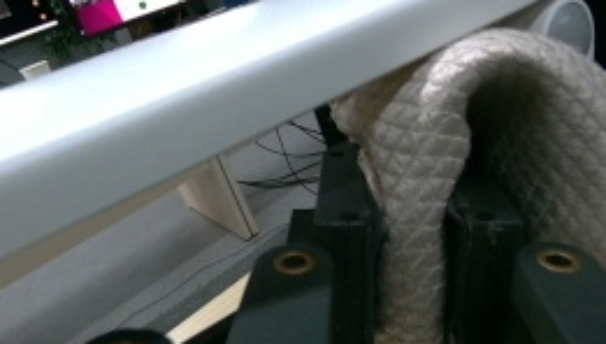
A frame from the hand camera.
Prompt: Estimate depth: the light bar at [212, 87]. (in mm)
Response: 61 mm

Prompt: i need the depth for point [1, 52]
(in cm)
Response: 176.7 cm

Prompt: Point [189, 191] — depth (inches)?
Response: 89.0 in

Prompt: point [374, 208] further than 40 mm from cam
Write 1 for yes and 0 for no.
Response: 1

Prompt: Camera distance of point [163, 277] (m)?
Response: 1.919 m

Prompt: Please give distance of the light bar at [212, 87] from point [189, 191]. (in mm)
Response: 2252 mm

